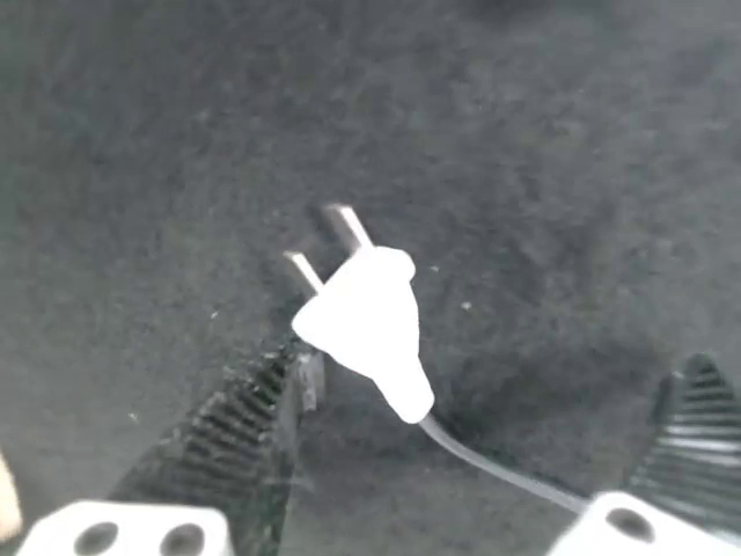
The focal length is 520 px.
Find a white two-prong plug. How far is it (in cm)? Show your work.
Pixel: (364, 320)
Endpoints: (334, 360), (413, 263)
Size in pixels = sqrt((413 - 334)^2 + (360 - 263)^2) = 125 px
Physical size ≈ 2.6 cm
Distance = focal length * physical size / size in pixels = 520 * 2.6 / 125 = 10.8 cm
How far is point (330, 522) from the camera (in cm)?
14.2
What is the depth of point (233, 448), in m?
0.088
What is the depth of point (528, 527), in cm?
14.3
